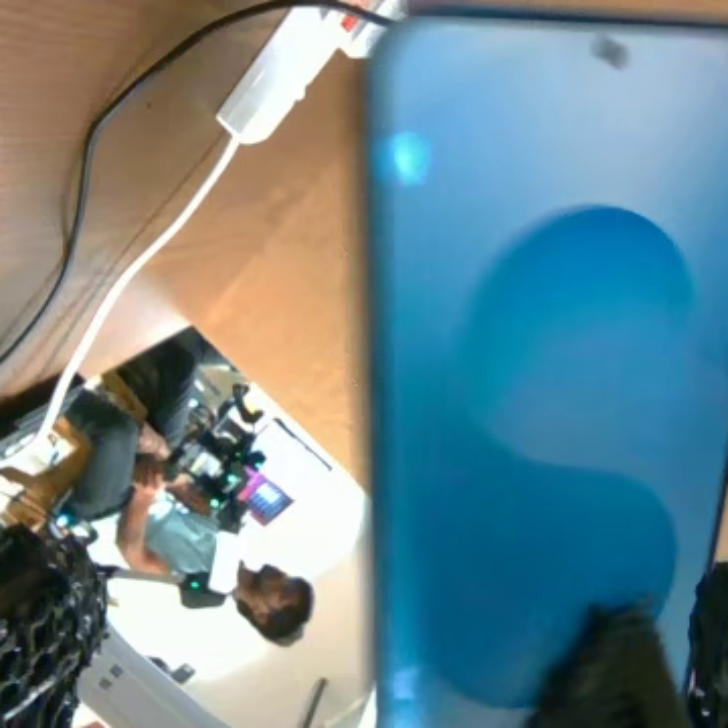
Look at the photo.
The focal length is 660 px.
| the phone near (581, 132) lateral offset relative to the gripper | 29 millimetres to the right |
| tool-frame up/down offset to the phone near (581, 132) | 60 millimetres up |
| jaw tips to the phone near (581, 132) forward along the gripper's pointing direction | 36 millimetres |
